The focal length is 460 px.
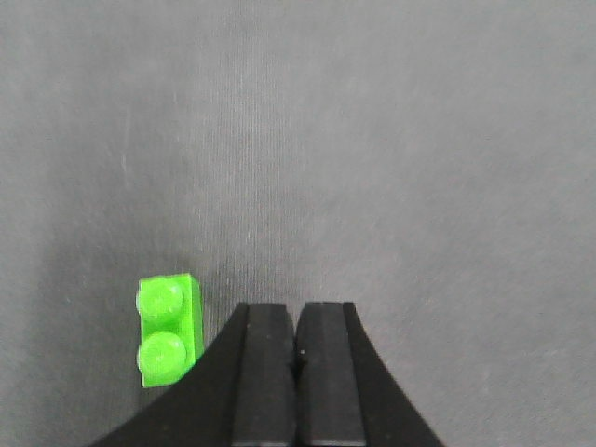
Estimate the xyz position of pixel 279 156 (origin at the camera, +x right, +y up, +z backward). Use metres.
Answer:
(-0.005, 0.035, -0.340)

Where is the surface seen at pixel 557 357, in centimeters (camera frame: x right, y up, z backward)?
(17.6, -10.0, -30.1)

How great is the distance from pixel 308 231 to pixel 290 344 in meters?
0.229

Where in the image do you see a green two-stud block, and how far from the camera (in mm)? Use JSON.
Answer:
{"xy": [169, 330], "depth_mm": 267}

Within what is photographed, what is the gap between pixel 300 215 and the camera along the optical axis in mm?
326

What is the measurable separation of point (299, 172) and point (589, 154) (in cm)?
21.8

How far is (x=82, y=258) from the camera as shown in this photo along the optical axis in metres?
0.315

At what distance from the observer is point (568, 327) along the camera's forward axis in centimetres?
30.8

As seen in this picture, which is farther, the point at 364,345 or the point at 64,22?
the point at 64,22

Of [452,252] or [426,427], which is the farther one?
[452,252]

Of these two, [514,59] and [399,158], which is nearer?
[399,158]

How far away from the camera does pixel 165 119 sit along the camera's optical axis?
0.349m

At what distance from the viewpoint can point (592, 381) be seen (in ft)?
0.973

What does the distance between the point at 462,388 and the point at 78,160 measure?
306 millimetres

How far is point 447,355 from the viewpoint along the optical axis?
11.81 inches

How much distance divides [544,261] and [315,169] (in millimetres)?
171

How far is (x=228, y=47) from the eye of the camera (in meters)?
0.371

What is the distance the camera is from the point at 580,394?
11.59 inches
